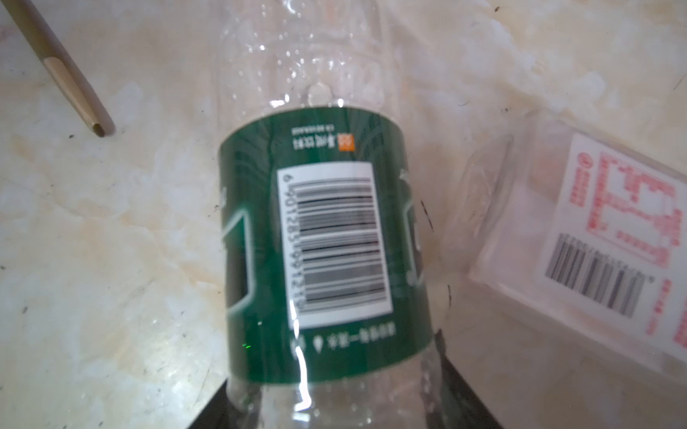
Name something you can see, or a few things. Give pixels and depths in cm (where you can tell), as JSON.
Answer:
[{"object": "pink label", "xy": [609, 248], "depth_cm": 8.3}, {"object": "green label", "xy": [310, 236]}]

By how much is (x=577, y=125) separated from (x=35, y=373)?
273mm

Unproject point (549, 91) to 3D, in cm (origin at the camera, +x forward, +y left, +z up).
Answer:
(14.7, -11.1, 6.2)

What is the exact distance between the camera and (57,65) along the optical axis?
0.397 feet

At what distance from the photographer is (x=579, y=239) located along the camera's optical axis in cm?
8.3

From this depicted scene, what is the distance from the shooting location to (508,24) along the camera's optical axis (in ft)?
0.50

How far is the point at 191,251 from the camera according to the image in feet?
0.38

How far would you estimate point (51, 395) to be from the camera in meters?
0.10

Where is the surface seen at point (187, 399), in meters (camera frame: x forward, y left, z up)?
(0.106, 0.064, -0.071)

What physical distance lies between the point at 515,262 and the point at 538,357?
6.5 centimetres

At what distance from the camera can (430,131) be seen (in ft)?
0.45

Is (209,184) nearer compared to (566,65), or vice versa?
(209,184)

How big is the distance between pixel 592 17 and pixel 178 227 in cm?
25.0

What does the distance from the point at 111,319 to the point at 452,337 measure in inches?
5.79

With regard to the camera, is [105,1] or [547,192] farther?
[105,1]

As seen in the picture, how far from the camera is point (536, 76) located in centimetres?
14.8

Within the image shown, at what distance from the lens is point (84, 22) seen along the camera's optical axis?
0.432 feet

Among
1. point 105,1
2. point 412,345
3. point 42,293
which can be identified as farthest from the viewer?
point 105,1
